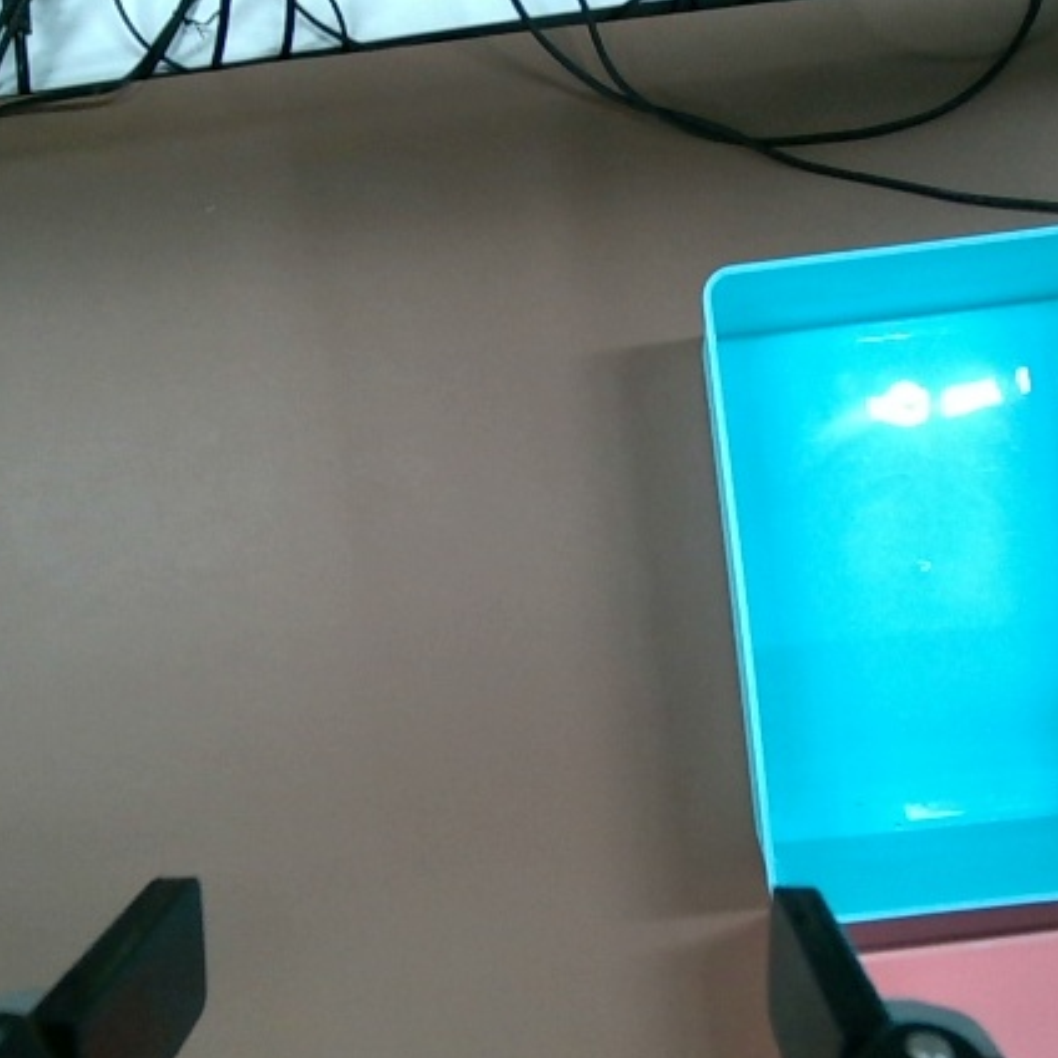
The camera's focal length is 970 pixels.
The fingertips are forty centimetres off the table.
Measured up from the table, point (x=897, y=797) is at zero centimetres.
